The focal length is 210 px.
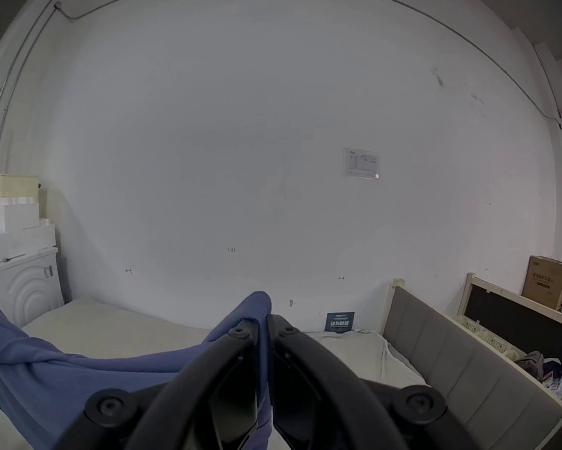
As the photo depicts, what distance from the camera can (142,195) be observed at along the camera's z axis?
1.026 m

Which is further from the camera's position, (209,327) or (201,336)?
(209,327)

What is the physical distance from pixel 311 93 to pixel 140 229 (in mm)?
1240

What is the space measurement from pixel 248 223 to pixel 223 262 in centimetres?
24.9

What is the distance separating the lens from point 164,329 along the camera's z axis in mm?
960

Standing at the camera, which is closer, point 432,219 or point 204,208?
point 204,208

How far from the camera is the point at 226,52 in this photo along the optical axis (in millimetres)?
989

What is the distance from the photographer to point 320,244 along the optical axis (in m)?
1.134

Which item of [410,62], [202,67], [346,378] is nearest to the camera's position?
[346,378]

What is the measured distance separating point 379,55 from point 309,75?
0.597 m

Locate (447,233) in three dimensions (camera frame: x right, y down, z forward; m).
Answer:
(1.152, 0.060, 1.196)

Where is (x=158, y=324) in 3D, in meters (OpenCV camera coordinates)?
(-0.688, 0.569, 1.003)

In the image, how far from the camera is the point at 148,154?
1.007 meters

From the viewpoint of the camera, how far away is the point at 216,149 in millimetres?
1045

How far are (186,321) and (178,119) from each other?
1.169 m

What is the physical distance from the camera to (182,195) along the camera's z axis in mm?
1048

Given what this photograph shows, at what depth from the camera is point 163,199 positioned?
1040 mm

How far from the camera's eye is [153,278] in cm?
106.9

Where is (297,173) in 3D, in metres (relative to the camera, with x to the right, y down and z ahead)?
(0.088, -0.269, 1.095)

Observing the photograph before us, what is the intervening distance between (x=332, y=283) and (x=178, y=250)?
34.37 inches

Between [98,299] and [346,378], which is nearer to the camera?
[346,378]

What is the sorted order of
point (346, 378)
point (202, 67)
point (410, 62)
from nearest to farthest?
point (346, 378) < point (202, 67) < point (410, 62)

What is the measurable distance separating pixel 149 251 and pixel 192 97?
0.911 meters
